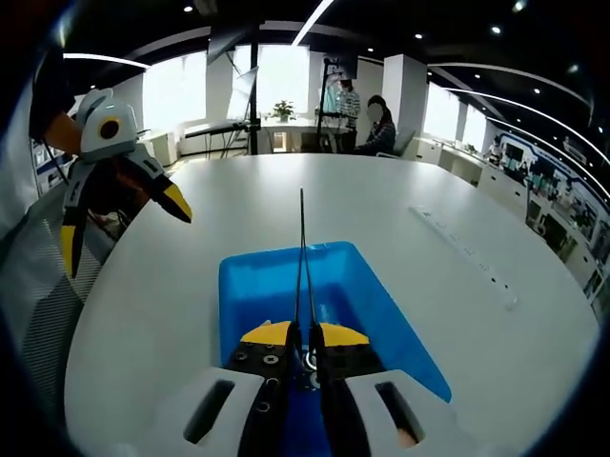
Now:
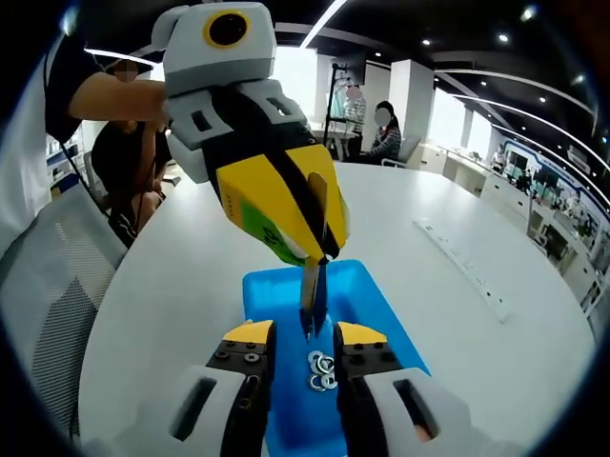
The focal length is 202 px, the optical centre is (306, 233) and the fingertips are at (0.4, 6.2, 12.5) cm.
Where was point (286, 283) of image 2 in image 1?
[269, 267]
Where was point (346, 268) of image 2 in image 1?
[336, 250]
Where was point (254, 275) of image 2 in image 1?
[233, 259]
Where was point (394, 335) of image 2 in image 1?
[392, 323]
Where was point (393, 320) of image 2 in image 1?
[391, 306]
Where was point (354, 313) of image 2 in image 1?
[347, 301]
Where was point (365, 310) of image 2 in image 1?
[360, 297]
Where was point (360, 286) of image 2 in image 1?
[353, 270]
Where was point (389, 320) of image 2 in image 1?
[387, 307]
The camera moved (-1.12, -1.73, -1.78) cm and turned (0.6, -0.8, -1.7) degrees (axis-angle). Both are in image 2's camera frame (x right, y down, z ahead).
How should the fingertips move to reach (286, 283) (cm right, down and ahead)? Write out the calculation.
Match in image 1: (269, 267)
Lens distortion: small
Without the rotation = (269, 267) rotated by (-0.6, 0.8, 1.7) degrees = (271, 268)
Shift in x = 271 - 286 = -15 px
Pixels from centre = 271 - 306 = -35 px
Depth = (focal length * move right - pixels from centre * move ahead) / shift = (202 * (-1.12) - (-35) * (-1.78)) / (-15) = (-226.24 - 62.3) / (-15) = -288.54 / (-15) = 19.2 cm
Right of the camera ≈ -2.0 cm
Down from the camera ≈ 4.9 cm
From the fingertips = (right, down, depth) - fingertips = (-2.0, 4.9, 19.2) - (0.4, 6.2, 12.5) = (-2.4, -1.3, 6.7) cm
If I closed now, would that point be between the fingertips? no
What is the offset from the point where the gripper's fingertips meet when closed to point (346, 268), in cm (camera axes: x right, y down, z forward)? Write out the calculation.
Match in image 1: (336, 250)
Lens distortion: small
Without the rotation = (336, 250) rotated by (-0.6, 0.8, 1.7) degrees = (338, 253)
Shift in y = 253 - 268 = -15 px
Pixels from centre = 253 - 233 = 20 px
Depth = (focal length * move down - pixels from centre * move ahead) / shift = (202 * (-1.73) - 20 * (-1.78)) / (-15) = (-349.46 - (-35.6)) / (-15) = -313.86 / (-15) = 20.9 cm
Right of the camera = (x - centre x) * depth / focal length = (346 - 306) * 20.9 / 202 = 4.1 cm
Down from the camera = (y - centre y) * depth / focal length = (268 - 233) * 20.9 / 202 = 3.6 cm
From the fingertips = (right, down, depth) - fingertips = (4.1, 3.6, 20.9) - (0.4, 6.2, 12.5) = (3.7, -2.6, 8.4) cm
If I closed now, would that point be between the fingertips? no
